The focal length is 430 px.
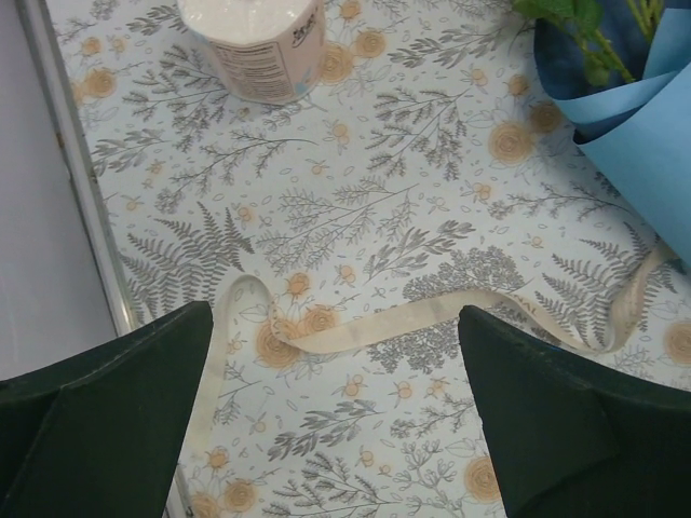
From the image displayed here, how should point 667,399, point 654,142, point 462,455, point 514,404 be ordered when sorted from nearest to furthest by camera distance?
point 667,399 → point 514,404 → point 654,142 → point 462,455

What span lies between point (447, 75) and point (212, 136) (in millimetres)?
228

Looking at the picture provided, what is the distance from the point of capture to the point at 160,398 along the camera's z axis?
10.8 centimetres

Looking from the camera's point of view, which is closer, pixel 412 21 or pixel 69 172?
pixel 412 21

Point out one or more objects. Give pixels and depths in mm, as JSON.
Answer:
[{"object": "paper roll", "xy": [251, 44], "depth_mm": 293}]

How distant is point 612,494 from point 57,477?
9.2 centimetres

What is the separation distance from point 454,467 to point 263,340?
0.670ft

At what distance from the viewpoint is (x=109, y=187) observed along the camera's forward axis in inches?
15.63

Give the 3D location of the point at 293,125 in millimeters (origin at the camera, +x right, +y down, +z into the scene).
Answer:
(-41, -128, 395)

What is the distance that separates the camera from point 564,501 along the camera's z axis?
0.08 metres

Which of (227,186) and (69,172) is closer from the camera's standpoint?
(227,186)

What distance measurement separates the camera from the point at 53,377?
0.265ft

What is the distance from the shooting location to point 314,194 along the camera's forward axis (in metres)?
0.39

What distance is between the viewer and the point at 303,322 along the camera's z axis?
1.263ft

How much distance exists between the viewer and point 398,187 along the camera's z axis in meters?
0.39

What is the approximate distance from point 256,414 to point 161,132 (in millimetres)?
278

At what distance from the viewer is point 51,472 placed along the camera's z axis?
6.8 cm

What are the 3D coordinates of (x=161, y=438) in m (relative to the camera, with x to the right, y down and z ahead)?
(-0.046, 0.046, 0.109)
